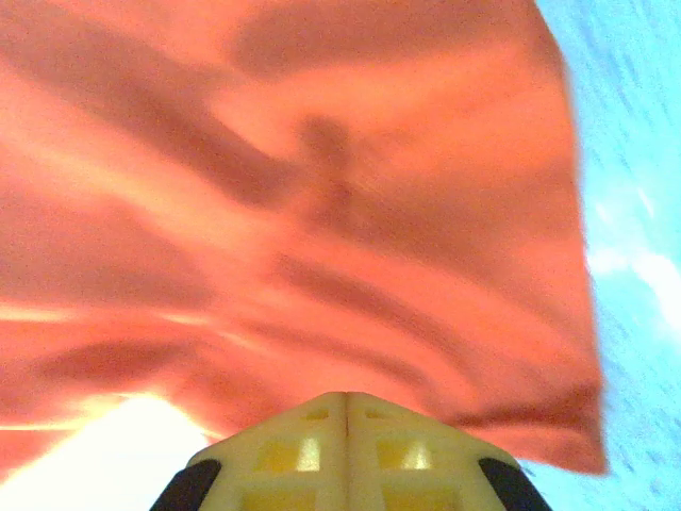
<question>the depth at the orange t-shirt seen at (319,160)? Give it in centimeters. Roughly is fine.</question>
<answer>13 cm</answer>
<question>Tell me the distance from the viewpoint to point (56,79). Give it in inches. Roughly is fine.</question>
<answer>6 in</answer>
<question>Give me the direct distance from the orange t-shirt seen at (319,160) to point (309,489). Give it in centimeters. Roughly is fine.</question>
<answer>10 cm</answer>
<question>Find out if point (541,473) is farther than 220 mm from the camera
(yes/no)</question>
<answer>No</answer>
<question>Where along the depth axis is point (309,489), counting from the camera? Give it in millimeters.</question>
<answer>58 mm</answer>
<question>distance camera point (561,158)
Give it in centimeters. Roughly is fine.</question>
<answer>12 cm</answer>
